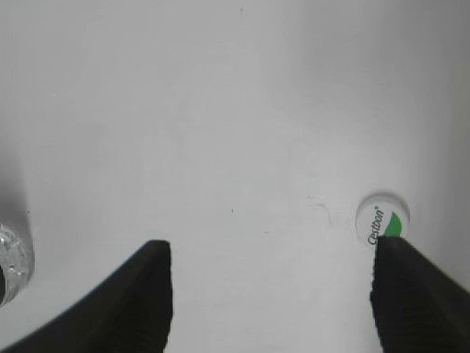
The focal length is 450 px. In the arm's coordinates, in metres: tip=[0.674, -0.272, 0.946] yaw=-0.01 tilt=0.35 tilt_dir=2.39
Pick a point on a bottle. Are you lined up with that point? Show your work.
Bottle: at (5, 256)
Where the gripper would land: (336, 169)
Gap right in the picture ≈ -0.231 m
Gap up in the picture ≈ -0.068 m
Picture right, in the arm's axes = (cos(yaw), sin(yaw)) = (cos(-0.01), sin(-0.01)) = (1.000, -0.010)
Picture up, in the arm's axes = (-sin(yaw), cos(yaw)) = (0.010, 1.000)
Move = gap right × picture right + gap up × picture up = -0.231 × (1.000, -0.010) + (-0.068) × (0.010, 1.000) = (-0.232, -0.066) m
New position = tip + move = (0.674, -0.272) + (-0.232, -0.066) = (0.442, -0.338) m
Distance to move = √((-0.232)² + (-0.066)²) = 0.241 m
Lined up (within 0.02 m)? 0.241 ≥ 0.02, so no
